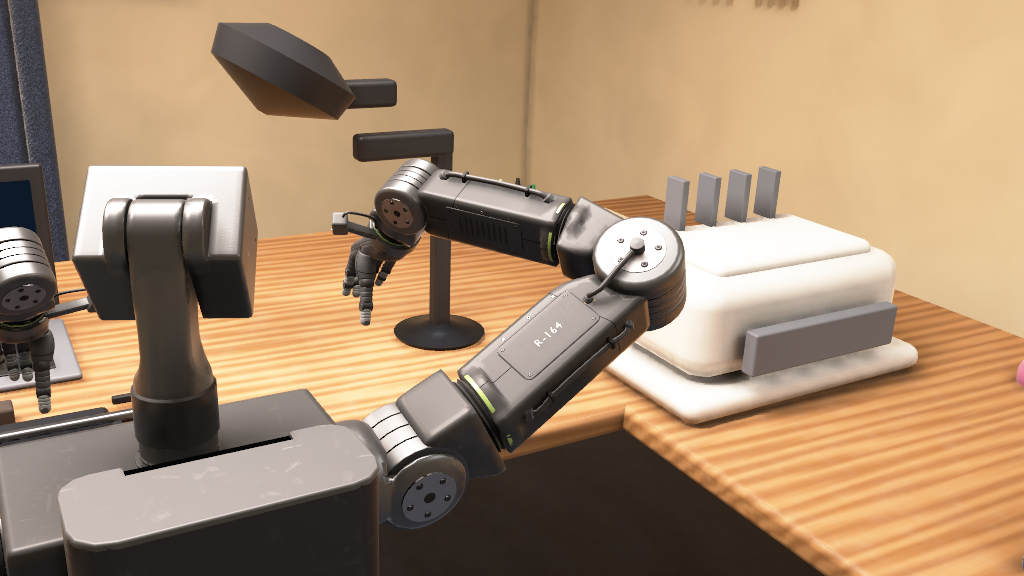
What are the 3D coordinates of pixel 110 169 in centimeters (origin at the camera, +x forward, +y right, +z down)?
(73.8, -30.9, -9.1)

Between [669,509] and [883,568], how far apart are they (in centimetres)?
158.1

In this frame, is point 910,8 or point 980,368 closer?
point 980,368

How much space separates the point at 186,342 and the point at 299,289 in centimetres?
152.6

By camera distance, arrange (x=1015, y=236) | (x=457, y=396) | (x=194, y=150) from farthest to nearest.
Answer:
(x=194, y=150)
(x=1015, y=236)
(x=457, y=396)

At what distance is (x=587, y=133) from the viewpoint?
3.77 metres

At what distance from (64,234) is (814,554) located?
261.4cm

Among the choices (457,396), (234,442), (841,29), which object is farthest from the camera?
(841,29)

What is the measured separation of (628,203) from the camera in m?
3.10

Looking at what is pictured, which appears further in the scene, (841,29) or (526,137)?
(526,137)

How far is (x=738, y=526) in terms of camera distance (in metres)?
2.78

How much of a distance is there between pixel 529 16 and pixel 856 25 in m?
1.69

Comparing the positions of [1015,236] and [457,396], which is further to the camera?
[1015,236]

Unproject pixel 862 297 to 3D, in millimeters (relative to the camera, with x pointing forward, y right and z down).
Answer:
(1833, 669, 18)

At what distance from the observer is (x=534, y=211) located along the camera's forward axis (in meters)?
1.03

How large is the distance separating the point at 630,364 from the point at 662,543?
3.559 ft

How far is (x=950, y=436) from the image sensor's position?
166.7 centimetres

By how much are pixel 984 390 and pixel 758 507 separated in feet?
2.25

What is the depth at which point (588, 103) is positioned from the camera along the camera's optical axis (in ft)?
12.25

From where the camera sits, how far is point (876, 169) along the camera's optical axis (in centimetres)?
260.4

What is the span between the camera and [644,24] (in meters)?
3.37

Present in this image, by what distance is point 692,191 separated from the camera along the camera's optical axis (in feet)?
10.74

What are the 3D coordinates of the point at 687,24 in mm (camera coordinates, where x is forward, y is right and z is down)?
(3179, 581, -872)
